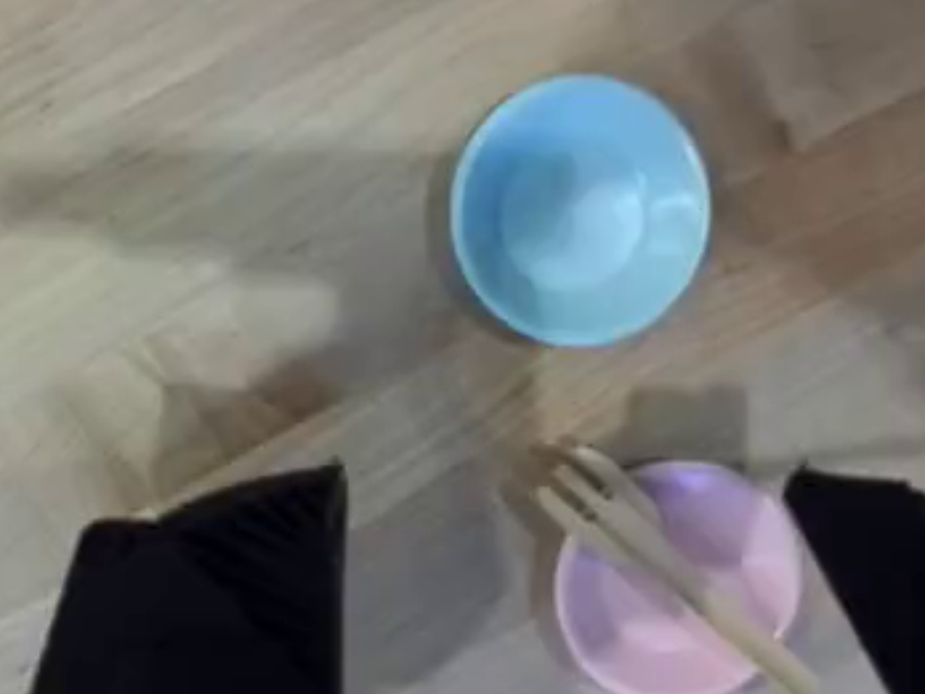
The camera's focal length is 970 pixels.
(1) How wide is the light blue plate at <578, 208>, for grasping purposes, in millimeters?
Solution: 80mm.
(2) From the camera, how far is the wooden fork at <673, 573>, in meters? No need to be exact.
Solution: 0.30m.
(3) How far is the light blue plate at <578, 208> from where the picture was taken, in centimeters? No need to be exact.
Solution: 30cm.
